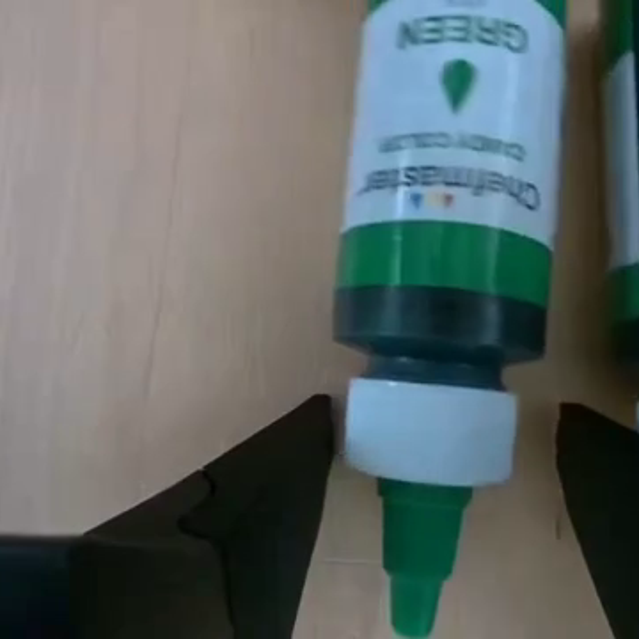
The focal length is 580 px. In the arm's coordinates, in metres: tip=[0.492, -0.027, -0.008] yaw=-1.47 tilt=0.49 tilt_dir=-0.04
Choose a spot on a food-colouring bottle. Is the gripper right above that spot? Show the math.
Food-colouring bottle: at (446, 169)
Going straight down, the gripper lands at: (440, 426)
Gap right in the picture ≈ -0.004 m
Gap up in the picture ≈ 0.037 m
Picture right, in the arm's axes = (cos(yaw), sin(yaw)) = (cos(-1.47), sin(-1.47)) = (0.101, -0.995)
Picture up, in the arm's axes = (-sin(yaw), cos(yaw)) = (0.995, 0.101)
Move = gap right × picture right + gap up × picture up = -0.004 × (0.101, -0.995) + 0.037 × (0.995, 0.101) = (0.036, 0.008) m
Goal = tip + move = (0.492, -0.027) + (0.036, 0.008) = (0.528, -0.019) m
Length of the move = √(0.036² + 0.008²) = 0.037 m
Lined up (within 0.02 m)? 0.037 ≥ 0.02, so no
